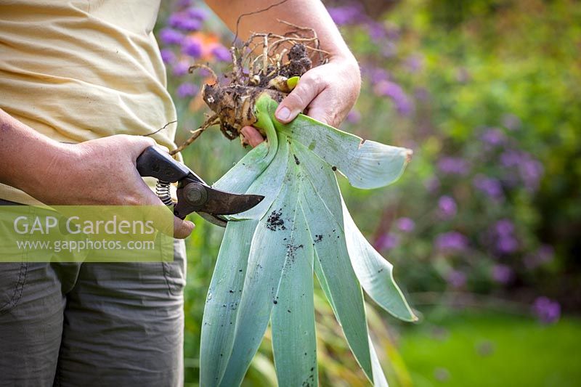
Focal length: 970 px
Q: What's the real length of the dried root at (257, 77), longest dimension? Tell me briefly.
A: 6.4 in, roughly.
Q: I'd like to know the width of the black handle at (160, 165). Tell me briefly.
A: About 0.8 in.
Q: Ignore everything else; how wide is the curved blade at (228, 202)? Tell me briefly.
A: About 0.7 in, judging by the image.
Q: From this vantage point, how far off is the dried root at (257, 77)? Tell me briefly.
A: 32.9 in.
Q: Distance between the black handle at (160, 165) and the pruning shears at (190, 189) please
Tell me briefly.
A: It's about 1.3 in.
